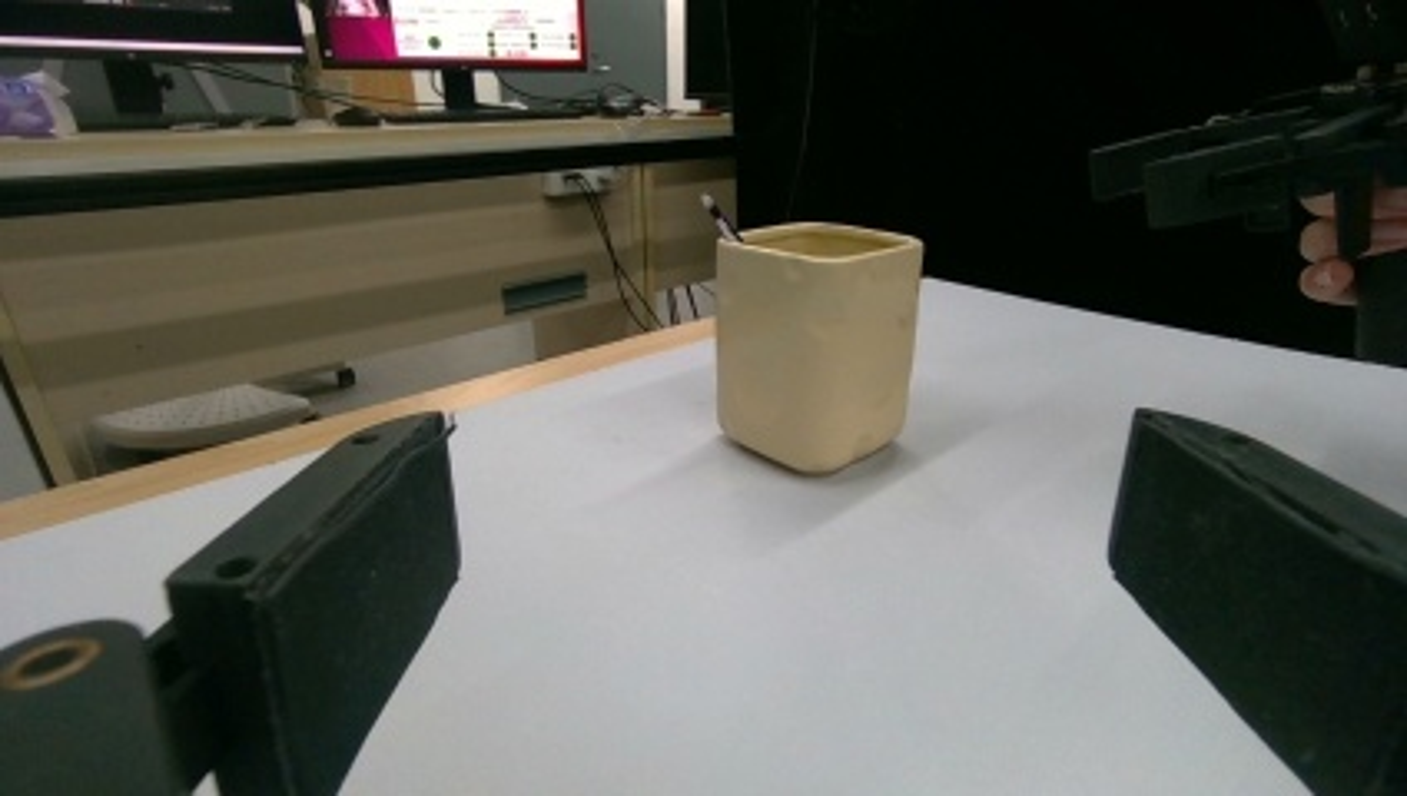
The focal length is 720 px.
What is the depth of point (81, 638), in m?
0.06
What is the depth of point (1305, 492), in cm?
7.0
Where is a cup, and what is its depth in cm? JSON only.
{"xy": [817, 280], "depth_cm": 31.2}
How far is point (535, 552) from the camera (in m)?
0.30
